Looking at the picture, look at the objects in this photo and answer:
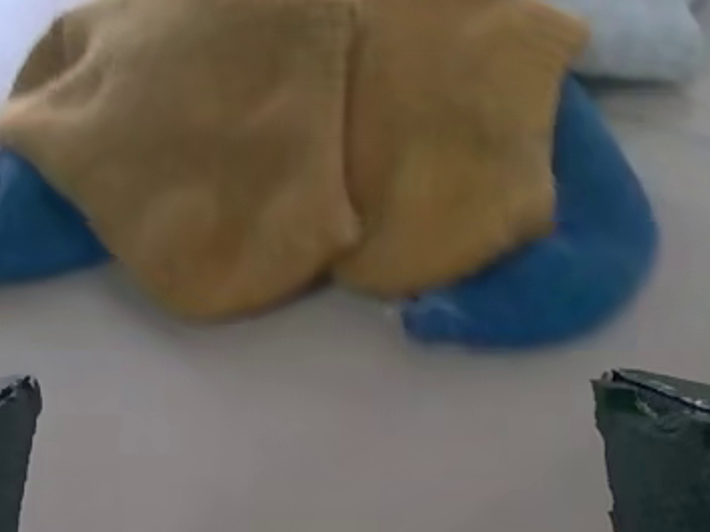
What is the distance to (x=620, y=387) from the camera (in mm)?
97

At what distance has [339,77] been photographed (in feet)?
0.691

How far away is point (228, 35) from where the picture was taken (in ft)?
0.737

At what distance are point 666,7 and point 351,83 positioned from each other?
104mm

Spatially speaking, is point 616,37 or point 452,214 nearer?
point 452,214

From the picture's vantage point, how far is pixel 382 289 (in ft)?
0.639

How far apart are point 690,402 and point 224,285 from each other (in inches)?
5.20

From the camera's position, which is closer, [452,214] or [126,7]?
[452,214]

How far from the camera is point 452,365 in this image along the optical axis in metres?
0.186

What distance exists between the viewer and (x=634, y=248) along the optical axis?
0.633 feet

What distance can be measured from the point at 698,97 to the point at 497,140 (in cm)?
8.6

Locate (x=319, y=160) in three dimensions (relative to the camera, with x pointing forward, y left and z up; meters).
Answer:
(0.202, 0.009, 0.026)

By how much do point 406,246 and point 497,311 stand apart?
0.085 ft

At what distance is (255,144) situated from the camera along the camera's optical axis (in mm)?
208

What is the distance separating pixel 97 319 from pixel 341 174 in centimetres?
7.7

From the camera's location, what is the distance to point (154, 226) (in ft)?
0.685

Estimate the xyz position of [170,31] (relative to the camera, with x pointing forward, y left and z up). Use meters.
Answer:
(0.232, 0.054, 0.069)

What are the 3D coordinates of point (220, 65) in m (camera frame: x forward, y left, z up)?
(0.221, 0.037, 0.055)

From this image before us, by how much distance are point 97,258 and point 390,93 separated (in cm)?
9.4

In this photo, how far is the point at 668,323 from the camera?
187mm
